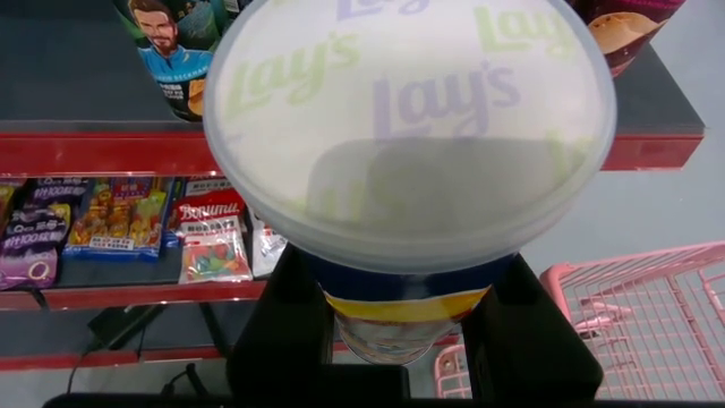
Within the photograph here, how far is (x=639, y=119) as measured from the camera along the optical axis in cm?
36.8

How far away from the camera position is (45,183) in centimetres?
72.9

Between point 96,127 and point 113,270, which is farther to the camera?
point 113,270

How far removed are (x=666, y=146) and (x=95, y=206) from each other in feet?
2.826

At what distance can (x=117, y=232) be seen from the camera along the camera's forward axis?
67.4 centimetres

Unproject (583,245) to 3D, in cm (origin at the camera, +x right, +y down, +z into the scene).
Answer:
(81.0, 13.3, 135.9)

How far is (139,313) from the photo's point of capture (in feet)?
3.238

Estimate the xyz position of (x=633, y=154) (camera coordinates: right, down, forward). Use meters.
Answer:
(0.282, -0.056, 0.386)

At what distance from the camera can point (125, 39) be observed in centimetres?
37.2

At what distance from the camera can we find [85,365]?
38.13 inches

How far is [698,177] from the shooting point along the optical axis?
1.507 metres

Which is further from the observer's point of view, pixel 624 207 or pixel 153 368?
pixel 624 207

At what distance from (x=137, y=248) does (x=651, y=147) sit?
2.497 ft

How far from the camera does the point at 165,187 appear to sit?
2.378 feet

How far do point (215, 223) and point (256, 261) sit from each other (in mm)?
101

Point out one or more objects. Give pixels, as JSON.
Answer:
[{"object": "pink wire cart", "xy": [640, 329]}]

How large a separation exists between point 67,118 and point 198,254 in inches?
15.92

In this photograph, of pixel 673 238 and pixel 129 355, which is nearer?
pixel 129 355
